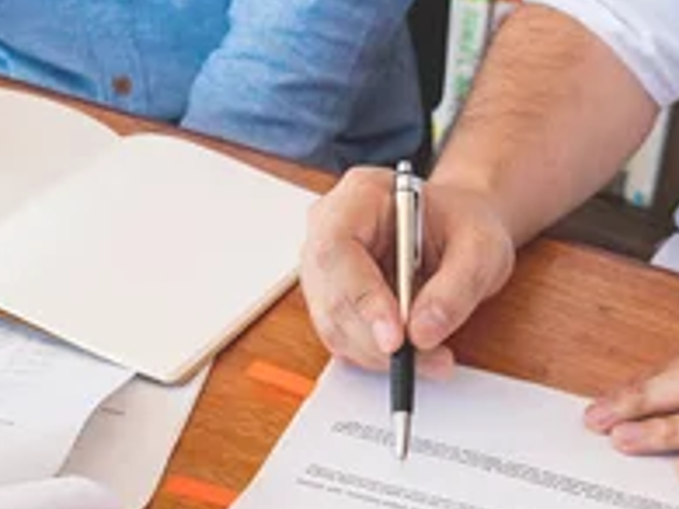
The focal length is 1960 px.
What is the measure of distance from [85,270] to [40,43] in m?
0.60

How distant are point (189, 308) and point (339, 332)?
0.30 feet

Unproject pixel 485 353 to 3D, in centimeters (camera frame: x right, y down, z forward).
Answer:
(8, 6, 111)

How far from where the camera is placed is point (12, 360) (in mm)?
1044

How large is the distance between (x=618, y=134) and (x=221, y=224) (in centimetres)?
34

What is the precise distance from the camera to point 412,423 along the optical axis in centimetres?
103

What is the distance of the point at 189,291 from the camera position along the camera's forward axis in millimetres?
1125

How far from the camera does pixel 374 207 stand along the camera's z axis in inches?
44.4

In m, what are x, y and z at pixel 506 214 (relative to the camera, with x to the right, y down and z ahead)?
(0.10, -0.02, 1.23)

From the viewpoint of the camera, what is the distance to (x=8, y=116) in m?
1.30

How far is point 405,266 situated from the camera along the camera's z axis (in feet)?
3.57

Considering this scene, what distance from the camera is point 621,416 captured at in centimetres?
104

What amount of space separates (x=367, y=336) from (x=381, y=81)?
0.68 meters

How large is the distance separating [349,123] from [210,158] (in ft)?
1.39

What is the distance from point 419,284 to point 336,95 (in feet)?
1.56

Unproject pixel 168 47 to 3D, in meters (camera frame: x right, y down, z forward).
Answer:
(-0.15, -0.18, 1.68)

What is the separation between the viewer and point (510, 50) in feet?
4.68

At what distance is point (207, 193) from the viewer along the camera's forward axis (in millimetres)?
1233
